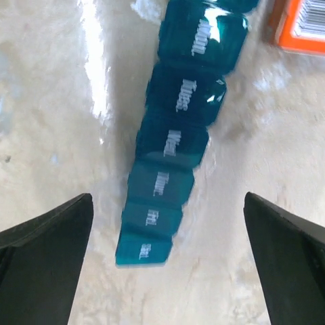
Input: For this image, determine the depth of the containers at (x=175, y=145). (Unit: centimeters) Tell me briefly.
Output: 15.3 centimeters, roughly.
Input: Which one is closer to the lens, the surface at (x=74, y=185) or the surface at (x=257, y=230), in this image? Tell me briefly.
Output: The surface at (x=257, y=230) sits closer.
Input: Find which of the surface at (x=101, y=84) and the surface at (x=183, y=20) lies farther from the camera. Tell me briefly.
Output: I think the surface at (x=101, y=84).
Input: the depth at the surface at (x=34, y=66)? (Unit: centimeters) Tell me briefly.
Output: Looks like 15.7 centimeters.
Input: Give me the depth of the surface at (x=55, y=123). (Unit: centimeters) Tell me briefly.
Output: I'd say 17.4 centimeters.
Input: How far away from the viewer does the surface at (x=131, y=100) sit? (Unit: centimeters) Tell me briefly.
Output: 16.5 centimeters from the camera.
